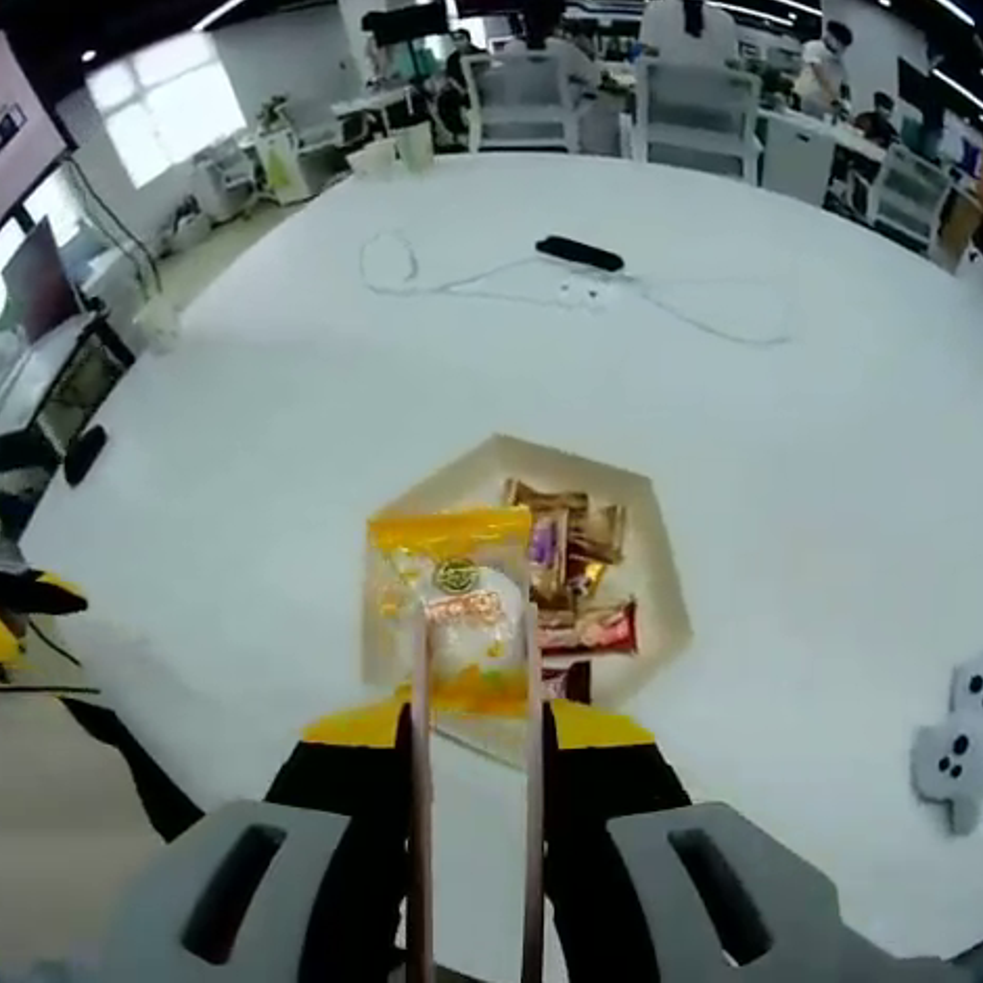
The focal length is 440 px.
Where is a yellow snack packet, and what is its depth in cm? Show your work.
Location: (454, 574)
Edge pixels: (449, 513), (449, 712)
Apparent size = 712 - 513 = 199 px
True size ≈ 6.8 cm
Distance = focal length × true size / apparent size = 440 × 6.8 / 199 = 15.0 cm
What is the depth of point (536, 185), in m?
0.640
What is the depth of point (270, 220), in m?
2.892
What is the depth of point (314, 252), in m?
0.627
